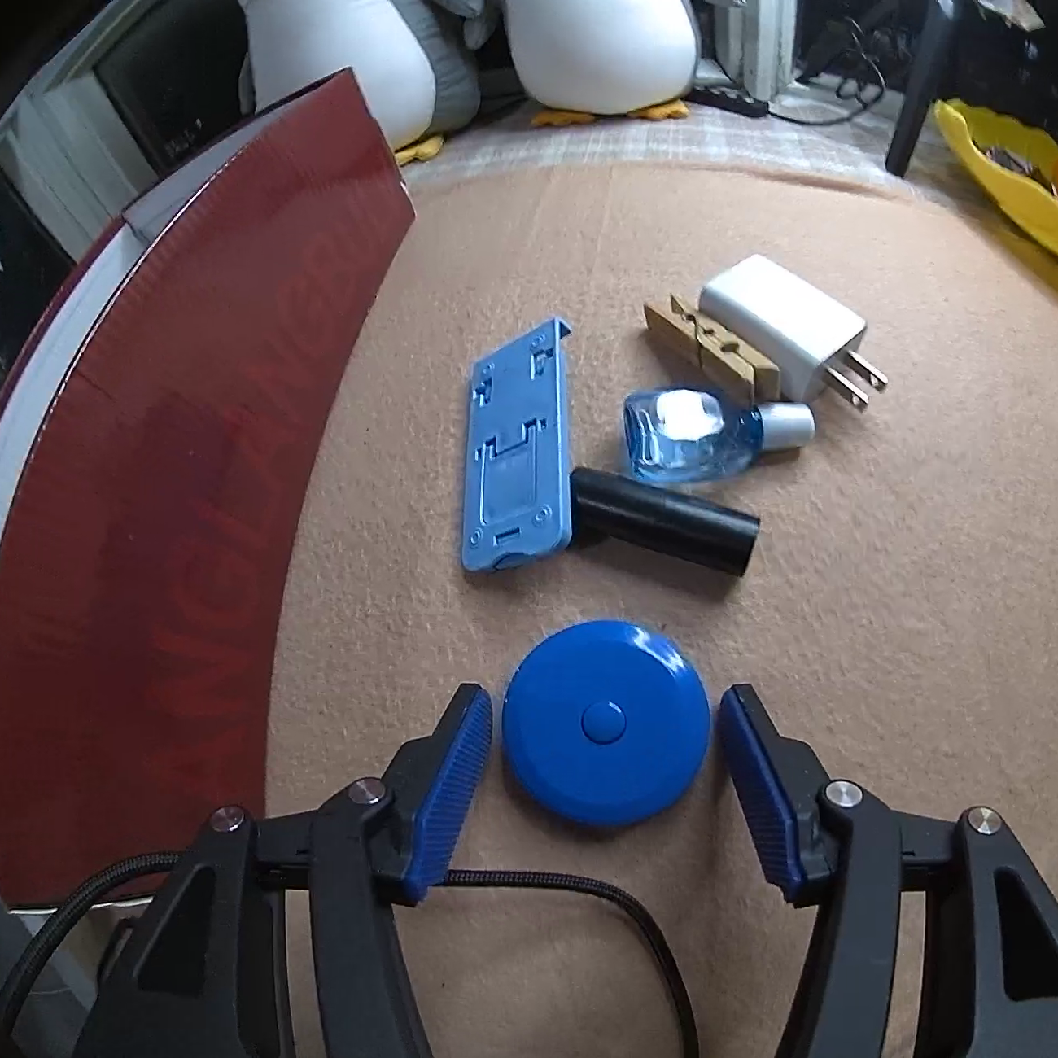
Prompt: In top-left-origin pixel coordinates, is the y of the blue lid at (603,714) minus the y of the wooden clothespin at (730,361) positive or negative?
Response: positive

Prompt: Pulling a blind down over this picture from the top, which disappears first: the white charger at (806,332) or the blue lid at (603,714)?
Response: the white charger

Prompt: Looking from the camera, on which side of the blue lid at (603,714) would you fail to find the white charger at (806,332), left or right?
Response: left

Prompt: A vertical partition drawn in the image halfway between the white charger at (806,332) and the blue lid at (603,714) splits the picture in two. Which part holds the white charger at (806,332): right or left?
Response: right

